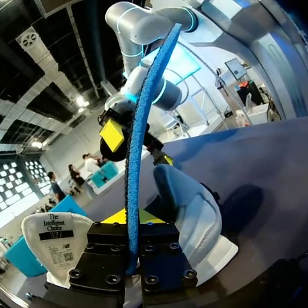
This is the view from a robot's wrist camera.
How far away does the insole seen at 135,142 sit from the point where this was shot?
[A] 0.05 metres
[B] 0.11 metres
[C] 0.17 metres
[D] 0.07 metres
[D] 0.07 metres

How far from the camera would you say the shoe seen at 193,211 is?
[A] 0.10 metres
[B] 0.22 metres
[A] 0.10 metres

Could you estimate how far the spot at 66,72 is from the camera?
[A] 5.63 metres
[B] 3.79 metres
[B] 3.79 metres

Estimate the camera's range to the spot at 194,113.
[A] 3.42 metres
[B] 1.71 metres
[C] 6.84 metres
[A] 3.42 metres

